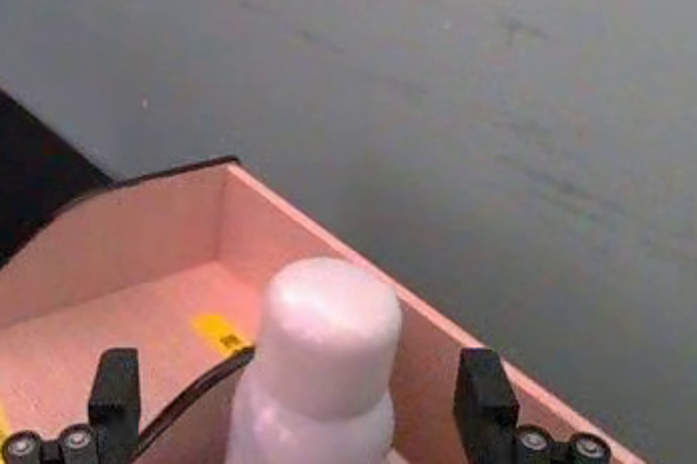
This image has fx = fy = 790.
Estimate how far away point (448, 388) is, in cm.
28.2
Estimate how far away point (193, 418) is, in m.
0.256
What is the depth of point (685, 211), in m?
0.299
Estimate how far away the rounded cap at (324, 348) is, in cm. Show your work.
True span: about 4.0 cm
Edge pixels: (311, 417), (342, 261)
Span in pixels = sqrt((342 - 311)^2 + (417 - 261)^2) = 159 px
Distance = focal length * true span / span in pixels = 790 * 4.0 / 159 = 19.9 cm
